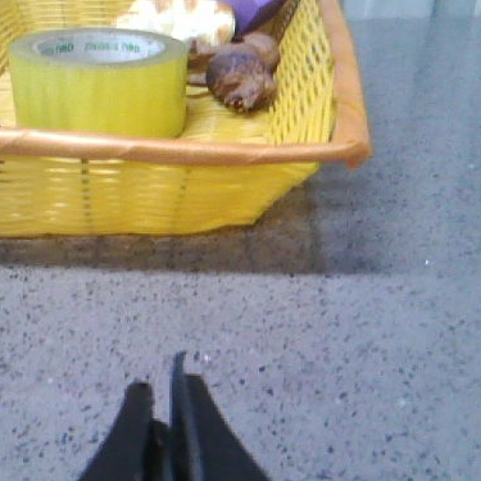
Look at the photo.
- gripper move toward the tape (m): 0.044 left / 0.040 up / 0.266 forward
- the yellow basket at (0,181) along-axis distance ahead of gripper (m): 0.157
- lateral move to align with the yellow basket (m): 0.068 left
